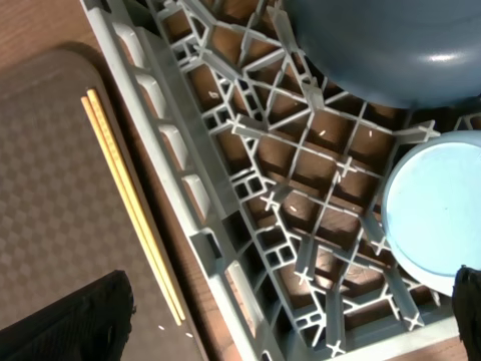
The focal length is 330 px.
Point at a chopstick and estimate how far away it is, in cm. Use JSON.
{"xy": [91, 103], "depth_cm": 31.2}
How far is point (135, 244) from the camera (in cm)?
32.3
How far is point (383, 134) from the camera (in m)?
0.283
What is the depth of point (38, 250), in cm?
33.8
